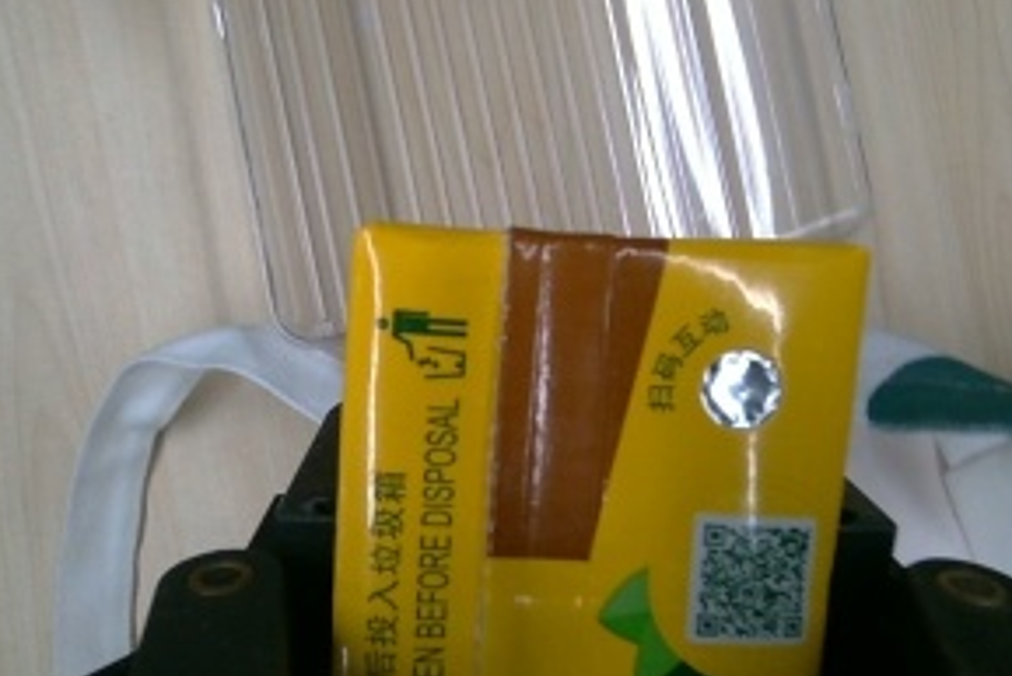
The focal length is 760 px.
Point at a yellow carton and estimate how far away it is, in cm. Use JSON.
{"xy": [600, 387], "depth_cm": 6.7}
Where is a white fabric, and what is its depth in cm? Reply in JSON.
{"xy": [288, 366], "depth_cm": 20.6}
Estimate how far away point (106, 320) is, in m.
0.256
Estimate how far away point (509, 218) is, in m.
0.260
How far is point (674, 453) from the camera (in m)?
0.068
